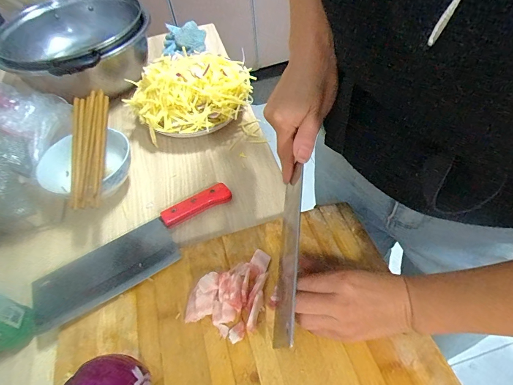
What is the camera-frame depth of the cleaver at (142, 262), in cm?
39.6
